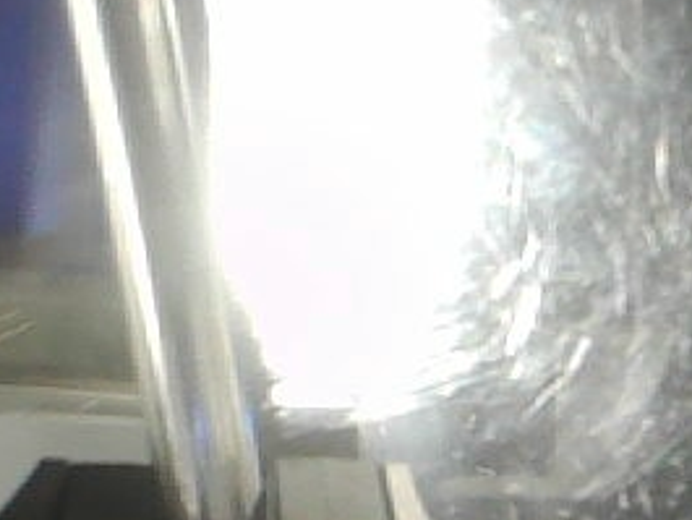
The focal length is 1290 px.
Please determine whether the spot at column 129, row 304 is closer to the camera than the spot at column 607, row 45. -> yes
For the spot at column 688, row 510 and the spot at column 236, row 463, whose distance to the camera is larger? -> the spot at column 688, row 510
So how far away from us is the spot at column 236, row 71 in this picture in centimetres? -> 22.1 centimetres
What depth does the camera see the spot at column 249, row 197 at in centimetres? -> 22.4 centimetres
From where this photo was taken, how far away is the spot at column 356, row 419 in centimetres? -> 22.8 centimetres
Between the spot at column 607, row 45 and the spot at column 356, row 419, what's the distance in centimetres? -> 8.0 centimetres
how far is it the spot at column 129, row 304 to the spot at column 249, row 197
[centimetres] -> 11.2 centimetres
